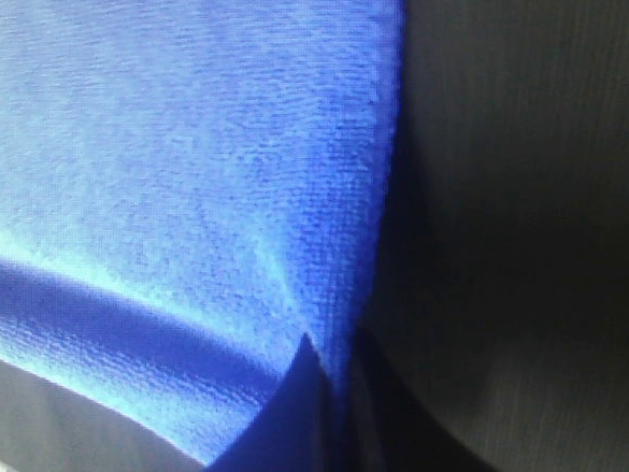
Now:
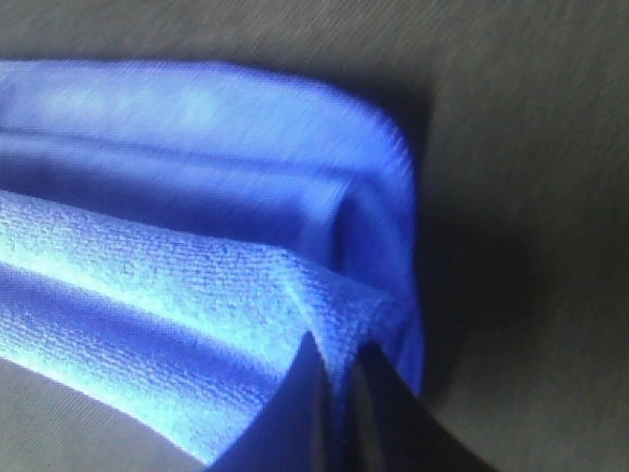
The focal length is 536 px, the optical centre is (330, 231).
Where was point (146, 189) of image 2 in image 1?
out of view
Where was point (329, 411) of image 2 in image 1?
on the gripper
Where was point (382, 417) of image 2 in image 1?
on the gripper
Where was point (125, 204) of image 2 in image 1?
out of view
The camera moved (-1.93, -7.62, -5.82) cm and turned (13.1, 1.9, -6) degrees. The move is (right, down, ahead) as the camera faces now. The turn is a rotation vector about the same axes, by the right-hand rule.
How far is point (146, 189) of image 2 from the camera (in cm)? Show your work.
In image 1: out of view, so can't triangulate
Depth: about 17.7 cm
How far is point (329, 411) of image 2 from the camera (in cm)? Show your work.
In image 1: it moves with the camera, so can't triangulate
Depth: about 9.2 cm
